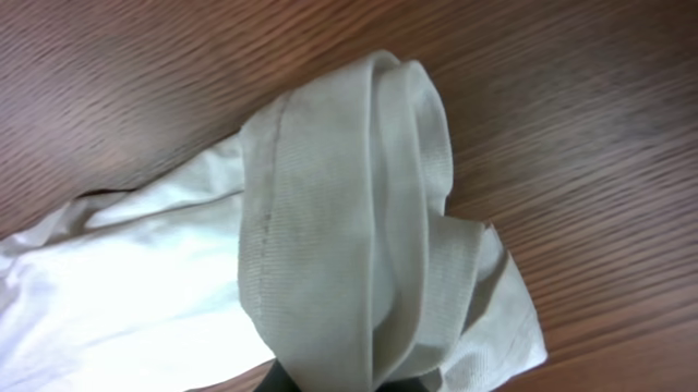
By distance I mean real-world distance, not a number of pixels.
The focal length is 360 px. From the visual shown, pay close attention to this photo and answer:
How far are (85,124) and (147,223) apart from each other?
0.059 m

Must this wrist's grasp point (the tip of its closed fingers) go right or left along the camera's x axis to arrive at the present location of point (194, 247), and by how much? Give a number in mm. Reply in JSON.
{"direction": "left", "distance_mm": 80}

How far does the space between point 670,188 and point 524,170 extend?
3.26 inches

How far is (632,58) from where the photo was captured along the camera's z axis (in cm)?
16.1

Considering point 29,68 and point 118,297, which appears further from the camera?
point 118,297

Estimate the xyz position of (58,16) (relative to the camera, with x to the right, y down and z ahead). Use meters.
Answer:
(-0.128, -0.080, 0.157)

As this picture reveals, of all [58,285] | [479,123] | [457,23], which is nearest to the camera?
[457,23]

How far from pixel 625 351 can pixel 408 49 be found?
0.853ft

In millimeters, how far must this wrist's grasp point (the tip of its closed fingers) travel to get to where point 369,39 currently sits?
124

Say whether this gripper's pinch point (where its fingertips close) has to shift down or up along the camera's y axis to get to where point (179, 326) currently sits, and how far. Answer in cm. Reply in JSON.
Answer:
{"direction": "down", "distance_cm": 4.5}

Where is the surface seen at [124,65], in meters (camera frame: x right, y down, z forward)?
(-0.105, -0.061, 0.166)

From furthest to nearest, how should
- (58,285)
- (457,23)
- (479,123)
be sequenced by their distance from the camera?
(58,285) → (479,123) → (457,23)

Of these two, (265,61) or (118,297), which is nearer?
(265,61)

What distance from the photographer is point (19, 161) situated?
0.188 metres

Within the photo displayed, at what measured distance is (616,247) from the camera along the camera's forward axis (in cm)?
20.8

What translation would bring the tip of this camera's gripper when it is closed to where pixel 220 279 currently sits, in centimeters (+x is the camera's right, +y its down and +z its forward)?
(-6.9, 1.2, 10.2)

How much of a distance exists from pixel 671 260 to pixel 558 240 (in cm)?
7.3

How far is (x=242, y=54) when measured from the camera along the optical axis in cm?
16.3

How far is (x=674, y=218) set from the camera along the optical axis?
0.652ft

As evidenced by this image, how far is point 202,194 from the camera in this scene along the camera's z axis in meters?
0.180

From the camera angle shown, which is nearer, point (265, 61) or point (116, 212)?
point (265, 61)

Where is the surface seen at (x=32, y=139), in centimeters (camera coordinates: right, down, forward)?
(-16.4, -2.9, 18.3)

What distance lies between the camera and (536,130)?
6.98 inches

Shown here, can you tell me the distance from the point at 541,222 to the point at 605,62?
87 millimetres

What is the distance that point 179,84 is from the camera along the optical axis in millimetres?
169

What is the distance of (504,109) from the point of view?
0.173 m

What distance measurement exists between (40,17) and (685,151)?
1.043 feet
